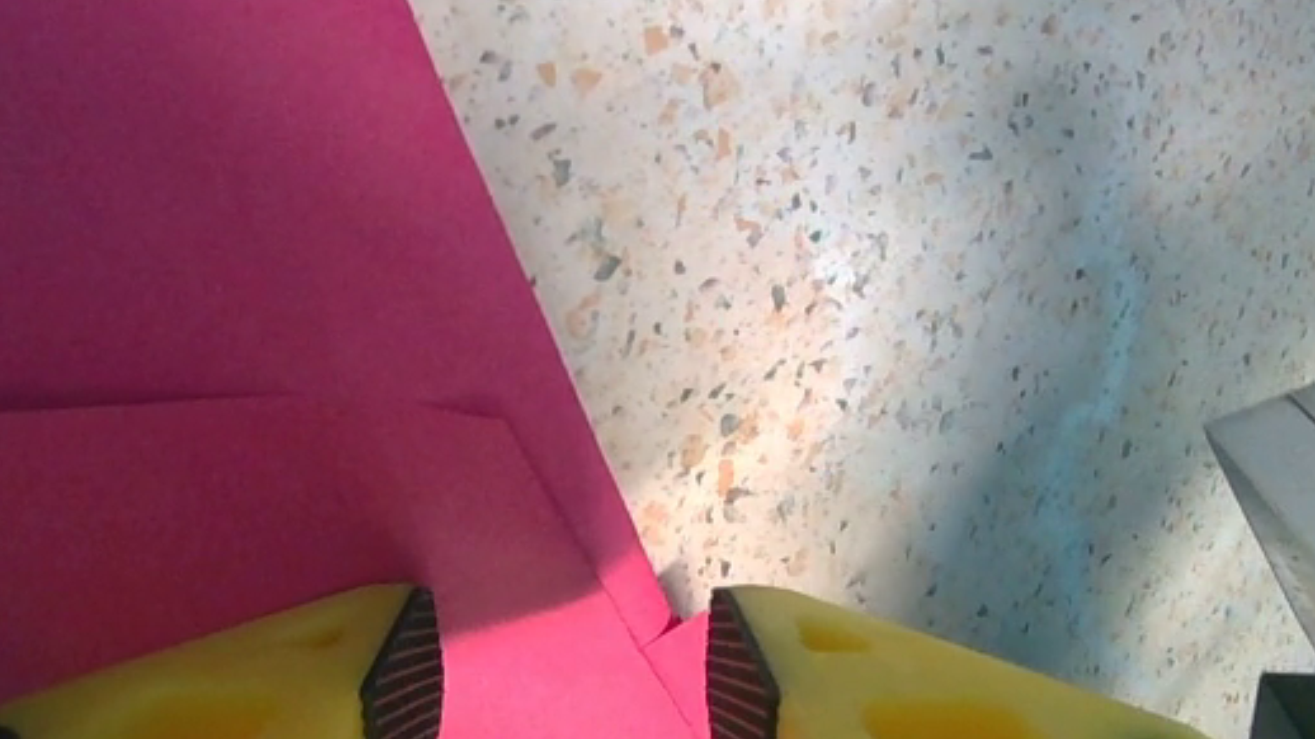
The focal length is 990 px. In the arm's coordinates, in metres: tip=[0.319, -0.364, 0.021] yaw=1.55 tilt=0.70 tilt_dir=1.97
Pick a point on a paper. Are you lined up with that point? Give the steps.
Paper: at (74, 166)
Where the gripper would land, going straight down: (518, 590)
Error right in the image ≈ -0.037 m
Error up in the image ≈ 0.045 m
Image right, in the arm's axes = (cos(yaw), sin(yaw)) = (cos(1.55), sin(1.55)) = (0.021, 1.000)
Image up, in the arm's axes = (-sin(yaw), cos(yaw)) = (-1.000, 0.021)
Move = error right · image right + error up · image up = -0.037 · (0.021, 1.000) + 0.045 · (-1.000, 0.021) = (-0.046, -0.036) m
Goal = tip + move = (0.319, -0.364) + (-0.046, -0.036) = (0.273, -0.400) m
Distance to move = √((-0.046)² + (-0.036)²) = 0.058 m
Lined up (within 0.02 m)? 0.058 ≥ 0.02, so no
